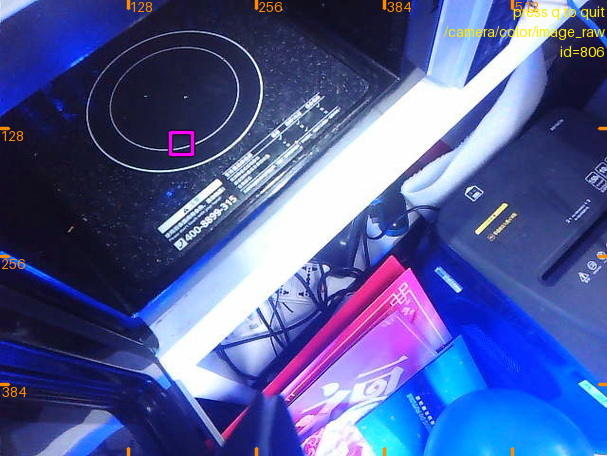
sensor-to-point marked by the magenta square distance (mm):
369
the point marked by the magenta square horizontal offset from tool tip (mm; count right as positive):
-105
